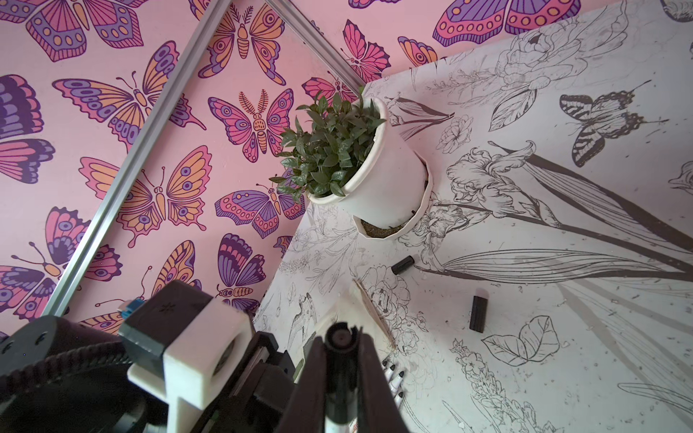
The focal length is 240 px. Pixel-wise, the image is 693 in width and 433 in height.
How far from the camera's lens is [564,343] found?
0.215 meters

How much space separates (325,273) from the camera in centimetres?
50.4

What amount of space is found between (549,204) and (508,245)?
0.057m

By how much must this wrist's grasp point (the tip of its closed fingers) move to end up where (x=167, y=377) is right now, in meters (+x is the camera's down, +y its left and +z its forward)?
(0.015, 0.071, 0.008)

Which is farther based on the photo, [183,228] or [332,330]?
[183,228]

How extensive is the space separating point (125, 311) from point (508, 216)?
0.800 meters

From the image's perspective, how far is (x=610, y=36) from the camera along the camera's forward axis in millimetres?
282

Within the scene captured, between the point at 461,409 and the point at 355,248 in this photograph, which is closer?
the point at 461,409

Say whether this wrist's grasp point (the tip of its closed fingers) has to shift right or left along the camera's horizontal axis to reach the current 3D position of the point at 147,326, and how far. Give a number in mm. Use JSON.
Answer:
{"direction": "left", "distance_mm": 81}

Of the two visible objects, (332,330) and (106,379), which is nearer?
(332,330)

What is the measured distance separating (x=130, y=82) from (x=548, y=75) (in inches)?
29.01

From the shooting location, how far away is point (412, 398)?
290 mm

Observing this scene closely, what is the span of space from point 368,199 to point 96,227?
57.3 cm

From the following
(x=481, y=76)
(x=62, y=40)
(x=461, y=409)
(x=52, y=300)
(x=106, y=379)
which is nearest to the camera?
(x=106, y=379)

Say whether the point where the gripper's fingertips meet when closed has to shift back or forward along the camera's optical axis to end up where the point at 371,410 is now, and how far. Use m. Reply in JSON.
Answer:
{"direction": "back", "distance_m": 0.033}

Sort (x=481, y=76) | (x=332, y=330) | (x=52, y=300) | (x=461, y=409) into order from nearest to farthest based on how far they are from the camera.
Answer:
1. (x=332, y=330)
2. (x=461, y=409)
3. (x=481, y=76)
4. (x=52, y=300)

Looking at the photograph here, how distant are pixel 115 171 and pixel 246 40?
407 mm

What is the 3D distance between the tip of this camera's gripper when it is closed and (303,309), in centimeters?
45.0

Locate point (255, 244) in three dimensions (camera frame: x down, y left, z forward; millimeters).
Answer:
(92, 244, 707)

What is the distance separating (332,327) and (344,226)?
1.397 ft

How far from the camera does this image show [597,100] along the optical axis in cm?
26.7

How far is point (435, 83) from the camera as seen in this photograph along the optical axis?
48.0cm

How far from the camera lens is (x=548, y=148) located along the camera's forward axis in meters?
0.284

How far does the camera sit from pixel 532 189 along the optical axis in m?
0.280

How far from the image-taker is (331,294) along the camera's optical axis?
467 mm

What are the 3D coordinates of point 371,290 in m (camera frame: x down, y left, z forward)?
(0.122, -0.052, 0.398)

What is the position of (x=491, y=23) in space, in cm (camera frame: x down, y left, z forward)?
(-28.9, -25.1, 40.3)
